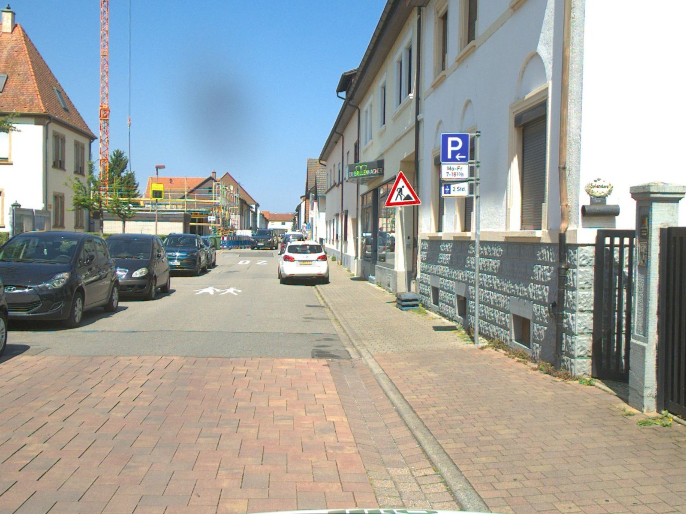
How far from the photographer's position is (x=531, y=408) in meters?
6.38

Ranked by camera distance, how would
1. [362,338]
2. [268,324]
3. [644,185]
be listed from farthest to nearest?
1. [268,324]
2. [362,338]
3. [644,185]

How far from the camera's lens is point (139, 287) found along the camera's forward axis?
17.4m

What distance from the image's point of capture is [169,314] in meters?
14.3

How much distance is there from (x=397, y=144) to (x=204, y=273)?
1361cm

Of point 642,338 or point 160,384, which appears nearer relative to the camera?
point 642,338

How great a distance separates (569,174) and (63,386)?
5944 mm

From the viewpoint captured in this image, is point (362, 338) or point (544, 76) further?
point (362, 338)

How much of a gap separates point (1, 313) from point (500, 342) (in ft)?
22.3

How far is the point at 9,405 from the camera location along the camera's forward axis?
643cm

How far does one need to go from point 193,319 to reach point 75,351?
390 centimetres

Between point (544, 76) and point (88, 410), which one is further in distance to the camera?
point (544, 76)

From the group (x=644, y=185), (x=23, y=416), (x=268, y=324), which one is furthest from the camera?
(x=268, y=324)

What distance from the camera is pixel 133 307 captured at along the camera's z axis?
1563cm

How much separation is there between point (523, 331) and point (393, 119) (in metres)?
11.6

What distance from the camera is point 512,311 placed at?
9.59m

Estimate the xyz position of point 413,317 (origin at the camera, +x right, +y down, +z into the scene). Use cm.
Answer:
(141, 116, 1394)

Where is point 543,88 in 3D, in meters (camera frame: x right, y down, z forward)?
(2.49, -1.99, 8.56)

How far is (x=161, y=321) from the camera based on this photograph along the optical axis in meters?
13.0

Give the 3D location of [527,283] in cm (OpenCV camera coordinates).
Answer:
(240, 33, 901)

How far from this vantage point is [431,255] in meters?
14.8

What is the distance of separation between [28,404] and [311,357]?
3.99 meters

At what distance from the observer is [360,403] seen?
7.16 m
